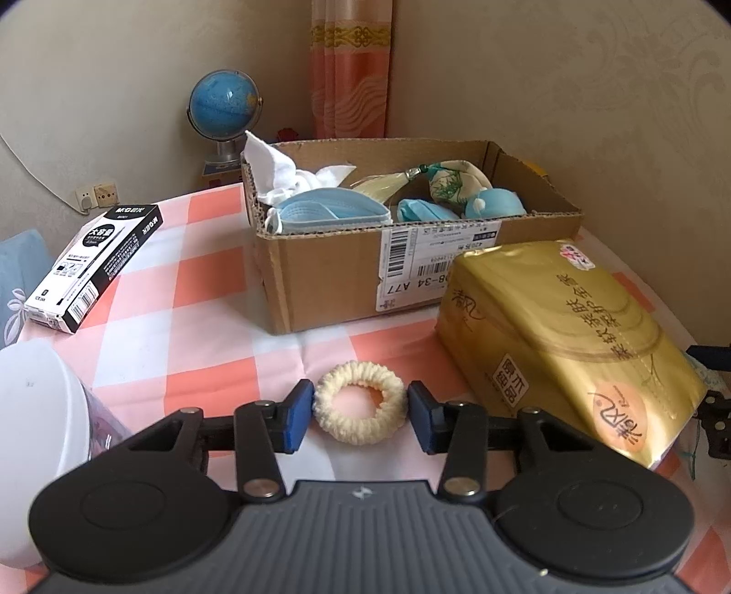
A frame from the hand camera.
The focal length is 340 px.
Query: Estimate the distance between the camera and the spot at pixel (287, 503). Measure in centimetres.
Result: 5.6
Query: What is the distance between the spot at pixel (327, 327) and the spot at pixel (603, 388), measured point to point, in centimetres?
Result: 15.0
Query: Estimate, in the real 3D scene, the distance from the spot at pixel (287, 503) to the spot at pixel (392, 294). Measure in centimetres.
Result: 15.0
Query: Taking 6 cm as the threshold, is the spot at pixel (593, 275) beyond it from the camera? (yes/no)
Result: yes
